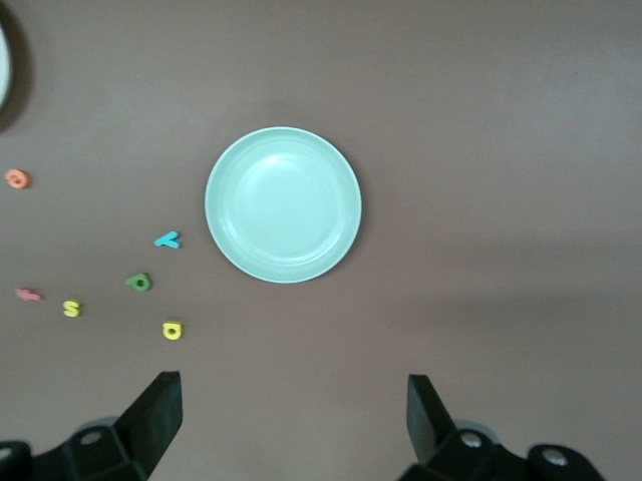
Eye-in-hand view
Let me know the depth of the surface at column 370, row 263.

About 52.0 cm

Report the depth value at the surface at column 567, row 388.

About 53.2 cm

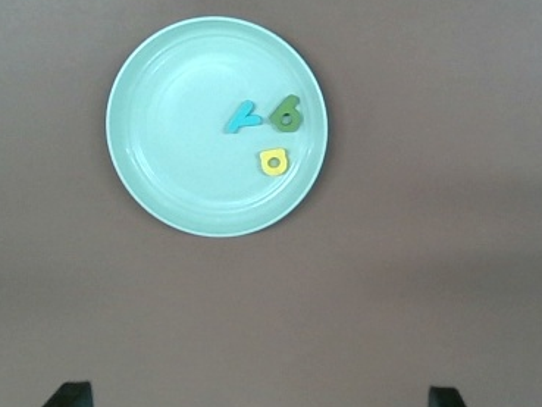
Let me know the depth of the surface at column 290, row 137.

About 52.9 cm

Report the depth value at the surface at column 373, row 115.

About 52.7 cm

